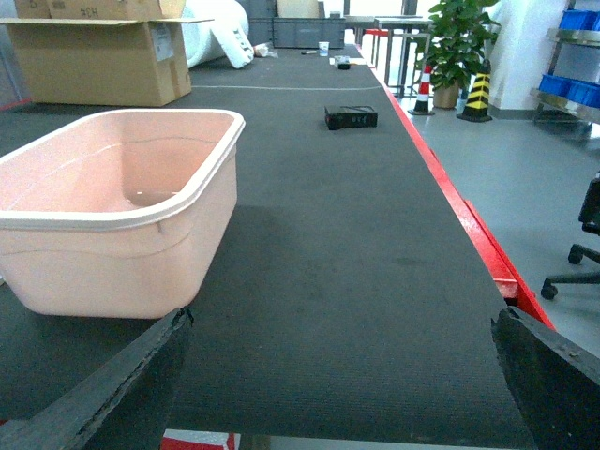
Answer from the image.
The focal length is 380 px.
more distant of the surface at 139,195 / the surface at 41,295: the surface at 139,195
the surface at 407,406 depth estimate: 33 cm
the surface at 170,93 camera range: 127 cm
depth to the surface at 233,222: 58 cm
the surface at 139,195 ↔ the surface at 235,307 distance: 30 cm
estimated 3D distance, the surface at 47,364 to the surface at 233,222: 29 cm
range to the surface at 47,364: 36 cm
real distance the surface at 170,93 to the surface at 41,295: 107 cm
